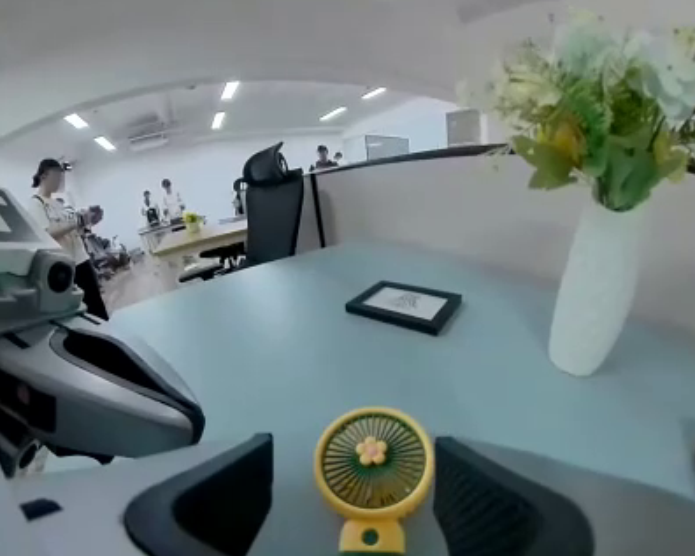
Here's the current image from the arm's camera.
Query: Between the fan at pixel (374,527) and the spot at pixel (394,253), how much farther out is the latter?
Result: Looks like 23.4 inches.
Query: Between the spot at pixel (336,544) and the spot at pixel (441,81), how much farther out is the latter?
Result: Looks like 134.1 inches.
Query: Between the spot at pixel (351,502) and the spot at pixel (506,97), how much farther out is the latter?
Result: Looks like 1.9 inches.
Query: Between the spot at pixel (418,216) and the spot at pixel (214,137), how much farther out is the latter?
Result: Looks like 146.4 inches.
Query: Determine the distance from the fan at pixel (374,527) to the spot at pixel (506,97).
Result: Just about 12.1 inches.
